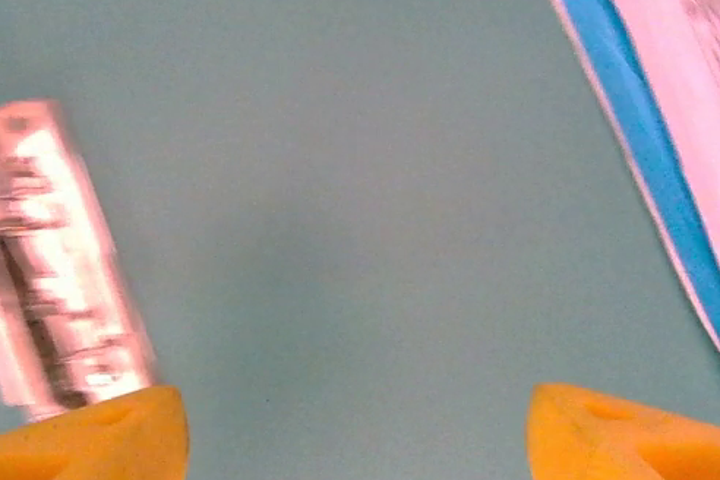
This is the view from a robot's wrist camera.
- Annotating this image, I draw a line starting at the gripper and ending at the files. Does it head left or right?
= right
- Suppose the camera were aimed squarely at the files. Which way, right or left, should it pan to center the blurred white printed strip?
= left
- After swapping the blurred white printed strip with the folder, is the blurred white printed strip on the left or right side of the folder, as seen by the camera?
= right
